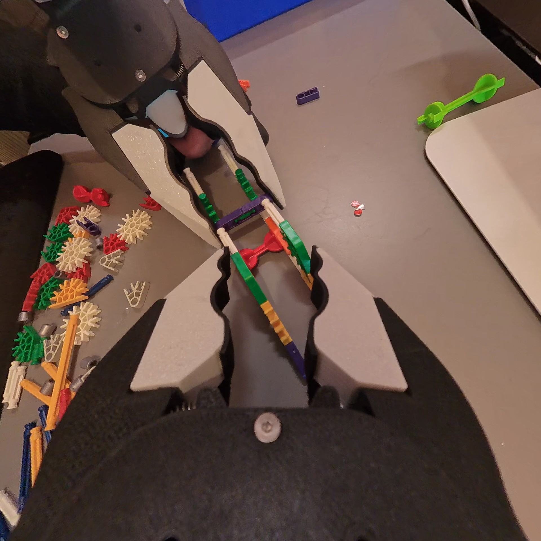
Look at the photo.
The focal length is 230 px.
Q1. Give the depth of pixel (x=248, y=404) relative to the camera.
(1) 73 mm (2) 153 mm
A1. 2

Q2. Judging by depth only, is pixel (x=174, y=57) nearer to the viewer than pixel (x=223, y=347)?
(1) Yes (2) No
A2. 2

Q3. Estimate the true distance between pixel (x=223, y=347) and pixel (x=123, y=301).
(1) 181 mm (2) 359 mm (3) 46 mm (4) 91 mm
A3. 1

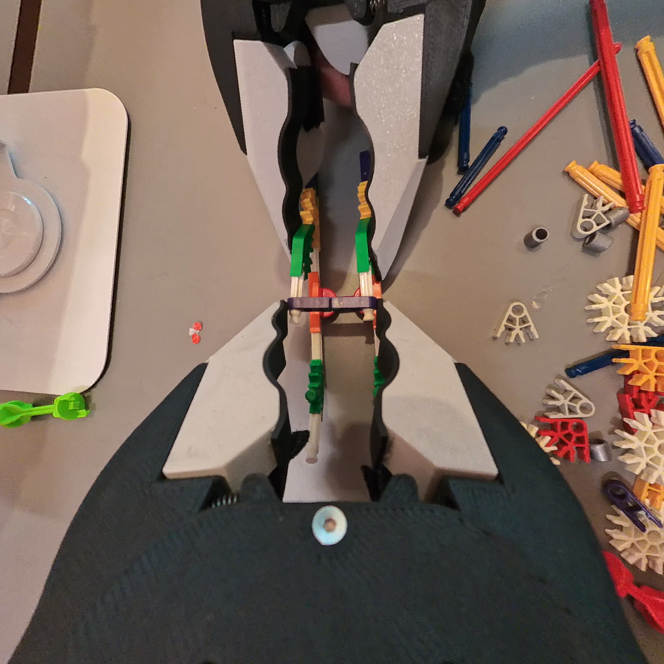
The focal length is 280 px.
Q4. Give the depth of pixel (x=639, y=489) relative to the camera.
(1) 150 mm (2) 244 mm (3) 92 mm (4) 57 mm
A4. 1

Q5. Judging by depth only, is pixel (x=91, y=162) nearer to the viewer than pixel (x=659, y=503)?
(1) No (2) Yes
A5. 1

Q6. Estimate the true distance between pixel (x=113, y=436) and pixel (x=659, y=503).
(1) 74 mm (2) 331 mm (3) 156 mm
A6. 2

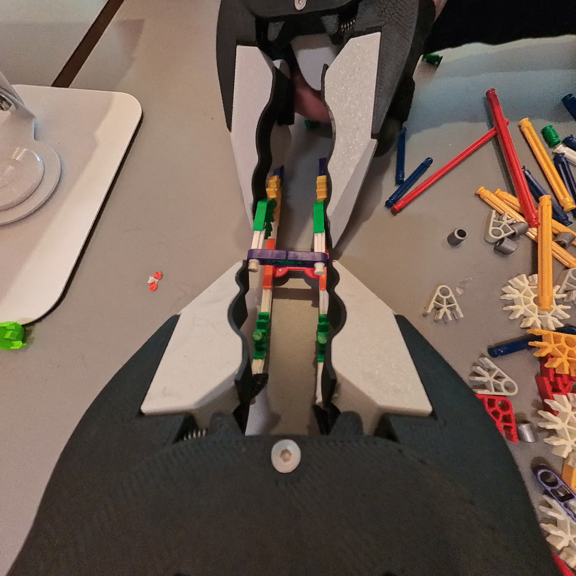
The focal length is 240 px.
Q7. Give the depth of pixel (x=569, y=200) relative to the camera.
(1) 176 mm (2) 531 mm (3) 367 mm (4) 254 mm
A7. 1

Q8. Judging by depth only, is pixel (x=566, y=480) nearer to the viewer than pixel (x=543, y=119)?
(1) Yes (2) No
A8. 1

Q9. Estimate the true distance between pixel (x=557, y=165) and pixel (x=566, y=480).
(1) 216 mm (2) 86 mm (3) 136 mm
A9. 1

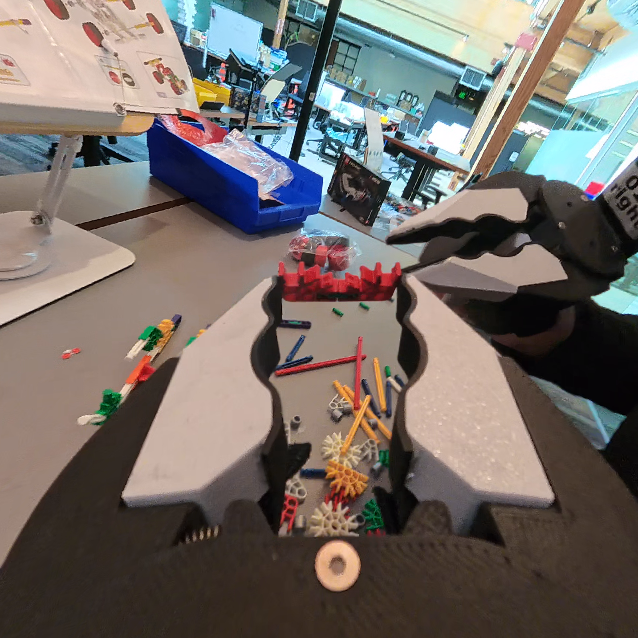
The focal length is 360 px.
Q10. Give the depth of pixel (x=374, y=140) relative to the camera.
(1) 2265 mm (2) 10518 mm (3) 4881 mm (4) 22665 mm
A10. 1

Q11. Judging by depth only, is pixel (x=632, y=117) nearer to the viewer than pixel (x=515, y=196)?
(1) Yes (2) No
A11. 2

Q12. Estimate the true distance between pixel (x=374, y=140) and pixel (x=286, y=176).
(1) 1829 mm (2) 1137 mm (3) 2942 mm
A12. 1

